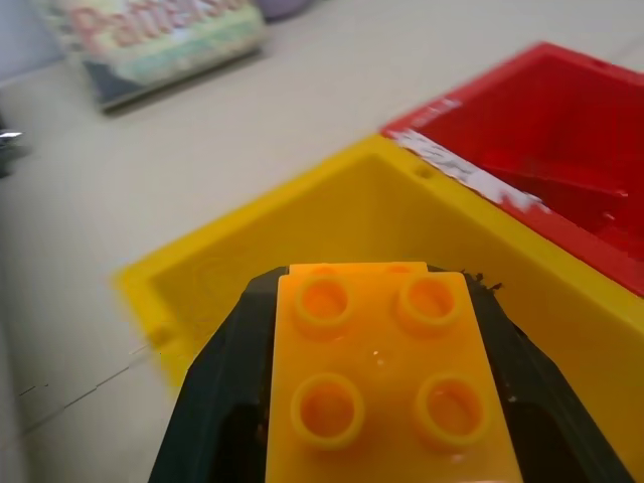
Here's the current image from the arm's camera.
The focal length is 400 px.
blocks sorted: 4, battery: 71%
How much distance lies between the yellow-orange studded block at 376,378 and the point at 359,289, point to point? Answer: roughly 1.7cm
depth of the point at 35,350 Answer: roughly 20.6cm
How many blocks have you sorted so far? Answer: 4 blocks
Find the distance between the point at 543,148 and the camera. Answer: roughly 22.7cm
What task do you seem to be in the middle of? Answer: Moving a toy block into or out of a bin
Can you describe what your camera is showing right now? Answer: An orange block with hollow round studs is held between dark gripper fingers over a yellow bin, with a red bin beside it and a blurry box with lettering on the pale surface behind.
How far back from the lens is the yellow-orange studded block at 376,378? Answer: roughly 6.2cm
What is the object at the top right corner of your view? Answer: A red plastic bin
